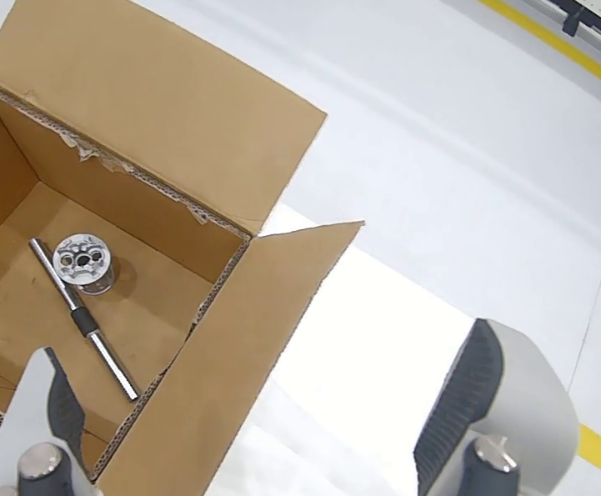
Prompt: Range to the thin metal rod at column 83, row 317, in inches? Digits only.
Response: 16

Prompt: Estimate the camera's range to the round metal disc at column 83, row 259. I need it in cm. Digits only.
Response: 41

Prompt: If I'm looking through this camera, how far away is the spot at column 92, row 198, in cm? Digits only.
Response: 46

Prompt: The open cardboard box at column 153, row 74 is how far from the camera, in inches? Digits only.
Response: 14

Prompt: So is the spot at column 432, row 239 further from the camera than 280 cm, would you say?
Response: No.

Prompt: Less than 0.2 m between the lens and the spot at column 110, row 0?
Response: No.

